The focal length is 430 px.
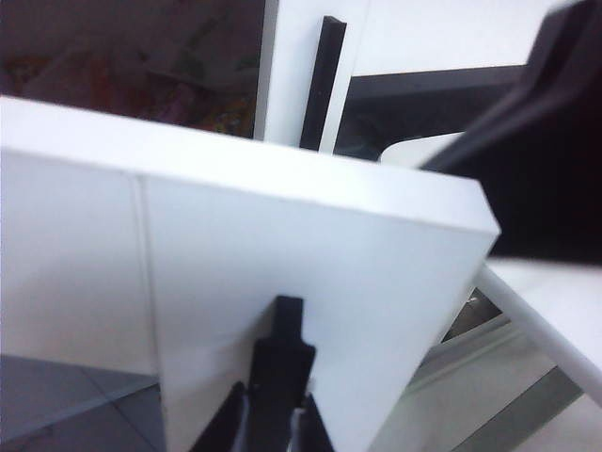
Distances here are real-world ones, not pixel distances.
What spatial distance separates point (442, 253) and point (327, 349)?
1.50 inches

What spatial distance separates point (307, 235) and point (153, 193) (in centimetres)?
2.9

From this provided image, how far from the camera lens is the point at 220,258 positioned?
0.284 feet

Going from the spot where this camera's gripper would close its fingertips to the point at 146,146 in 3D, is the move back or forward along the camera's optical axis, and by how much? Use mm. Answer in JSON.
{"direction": "back", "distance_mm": 21}

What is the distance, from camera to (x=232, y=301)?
0.096 metres

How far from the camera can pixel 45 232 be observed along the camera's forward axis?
80mm

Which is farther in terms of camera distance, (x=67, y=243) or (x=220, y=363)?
(x=220, y=363)

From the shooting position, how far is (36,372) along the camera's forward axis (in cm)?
45.4

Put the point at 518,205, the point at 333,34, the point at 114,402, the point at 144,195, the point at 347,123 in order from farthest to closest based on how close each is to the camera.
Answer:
the point at 114,402 > the point at 347,123 > the point at 333,34 > the point at 518,205 > the point at 144,195

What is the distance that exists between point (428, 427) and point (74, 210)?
60.5cm

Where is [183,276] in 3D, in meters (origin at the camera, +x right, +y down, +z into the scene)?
(-0.026, 0.010, 0.090)

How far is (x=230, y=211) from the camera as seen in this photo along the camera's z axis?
7.9cm

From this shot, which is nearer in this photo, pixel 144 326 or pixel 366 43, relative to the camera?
pixel 144 326

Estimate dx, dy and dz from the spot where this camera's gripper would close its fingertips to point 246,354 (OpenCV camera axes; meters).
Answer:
(-0.006, -0.006, 0.013)

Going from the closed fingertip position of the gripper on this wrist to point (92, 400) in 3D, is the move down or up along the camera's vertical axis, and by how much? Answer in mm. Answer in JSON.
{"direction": "down", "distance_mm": 141}

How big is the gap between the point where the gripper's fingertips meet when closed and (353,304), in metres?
0.028

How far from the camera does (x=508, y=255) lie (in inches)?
3.99

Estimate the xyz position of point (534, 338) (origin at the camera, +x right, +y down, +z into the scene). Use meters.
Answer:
(0.123, 0.060, 0.233)

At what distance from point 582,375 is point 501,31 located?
26.5 cm

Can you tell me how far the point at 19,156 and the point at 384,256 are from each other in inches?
2.68

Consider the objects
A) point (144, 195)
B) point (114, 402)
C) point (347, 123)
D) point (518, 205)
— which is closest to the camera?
point (144, 195)

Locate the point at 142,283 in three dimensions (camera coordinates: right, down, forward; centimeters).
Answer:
(-3.5, 1.2, 9.1)

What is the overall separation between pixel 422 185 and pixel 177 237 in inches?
2.03

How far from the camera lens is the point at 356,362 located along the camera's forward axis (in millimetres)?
112

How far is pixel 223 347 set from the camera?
4.17 inches

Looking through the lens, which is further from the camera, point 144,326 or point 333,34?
point 333,34

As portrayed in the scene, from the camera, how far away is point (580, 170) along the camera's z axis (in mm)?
88
